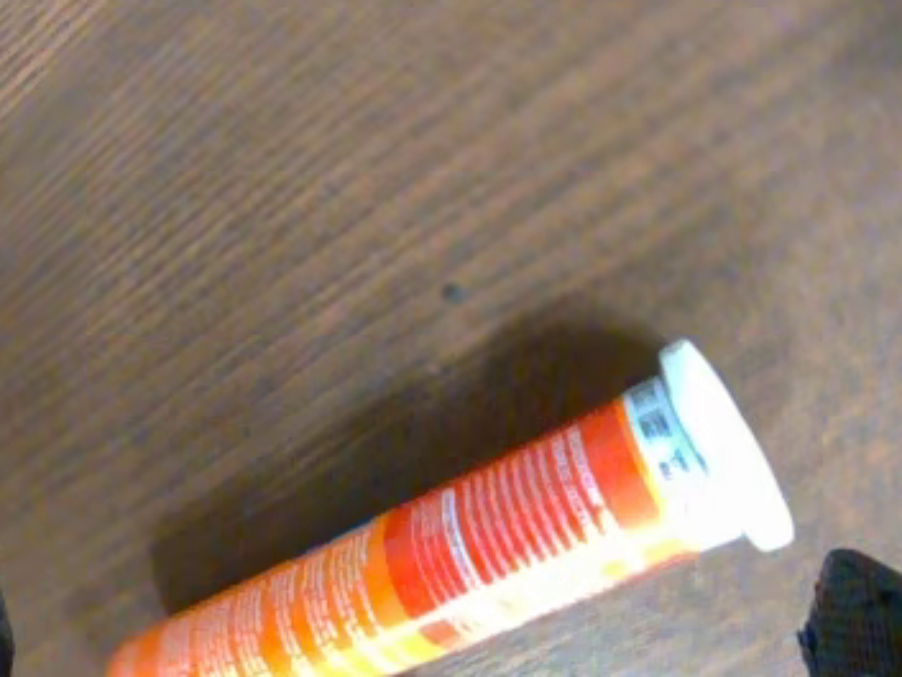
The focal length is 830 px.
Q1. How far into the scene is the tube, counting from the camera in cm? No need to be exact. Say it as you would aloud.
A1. Thirteen centimetres.

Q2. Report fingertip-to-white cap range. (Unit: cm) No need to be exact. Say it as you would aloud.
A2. Six centimetres.

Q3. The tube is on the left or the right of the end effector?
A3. Right.

